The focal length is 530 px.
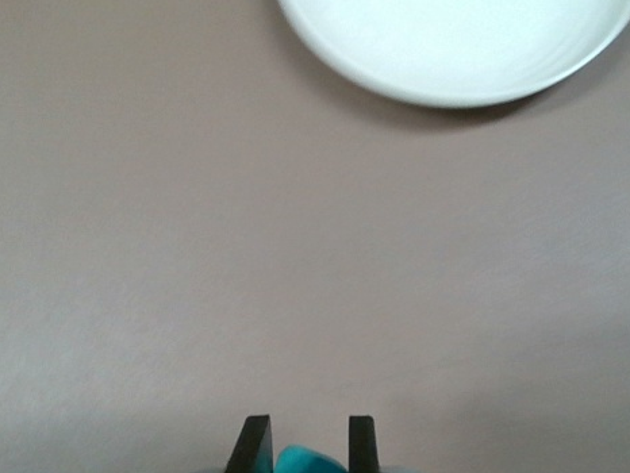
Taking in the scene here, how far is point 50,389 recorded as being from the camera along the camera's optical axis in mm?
275

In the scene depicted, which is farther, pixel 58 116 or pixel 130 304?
pixel 58 116

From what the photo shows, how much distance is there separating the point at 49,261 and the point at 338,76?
0.19m

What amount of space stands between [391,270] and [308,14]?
0.14 meters

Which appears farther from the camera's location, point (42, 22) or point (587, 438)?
point (42, 22)

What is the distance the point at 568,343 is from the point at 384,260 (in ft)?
0.33

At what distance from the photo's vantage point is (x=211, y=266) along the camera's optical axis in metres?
0.28

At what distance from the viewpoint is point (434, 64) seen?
0.932 ft

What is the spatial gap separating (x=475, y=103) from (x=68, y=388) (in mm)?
255

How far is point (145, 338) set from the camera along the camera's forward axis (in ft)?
0.90

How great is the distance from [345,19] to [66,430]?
0.26m

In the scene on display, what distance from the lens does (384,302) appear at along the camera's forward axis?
26.5cm

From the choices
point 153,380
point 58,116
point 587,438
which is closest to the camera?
point 587,438

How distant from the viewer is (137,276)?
0.927 feet

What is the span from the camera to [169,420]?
0.868 feet

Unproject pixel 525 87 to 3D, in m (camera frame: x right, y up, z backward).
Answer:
(0.106, 0.075, -0.259)

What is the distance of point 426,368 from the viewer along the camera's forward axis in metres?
0.26

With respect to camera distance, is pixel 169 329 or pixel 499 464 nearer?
pixel 499 464

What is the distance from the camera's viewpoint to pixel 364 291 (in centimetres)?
26.7

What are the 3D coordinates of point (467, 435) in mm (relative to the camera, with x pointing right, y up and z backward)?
(74, -97, -247)

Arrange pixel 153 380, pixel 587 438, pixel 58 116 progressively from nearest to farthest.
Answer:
pixel 587 438
pixel 153 380
pixel 58 116

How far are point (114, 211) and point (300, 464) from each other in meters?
0.20

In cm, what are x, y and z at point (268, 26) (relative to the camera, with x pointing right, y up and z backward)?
(-2.6, 12.1, -30.5)
